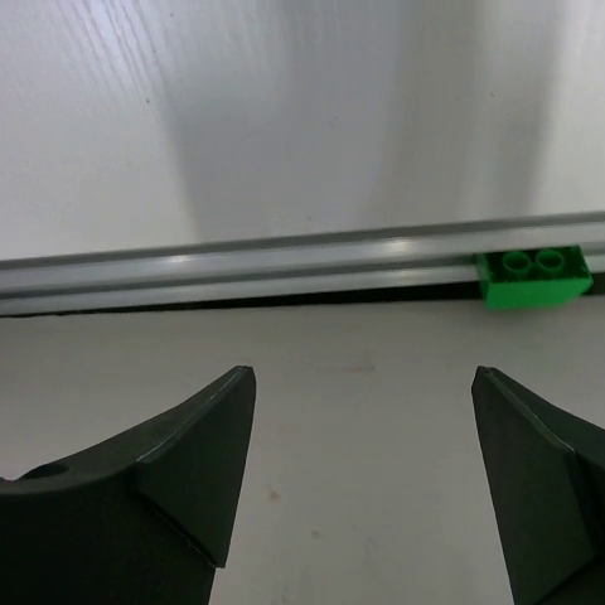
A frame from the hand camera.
the metal rail seen at (211, 271) left-right relation to gripper ... left
the metal rail seen at (211, 271) forward distance from tips along the gripper's axis ... 6.7 cm
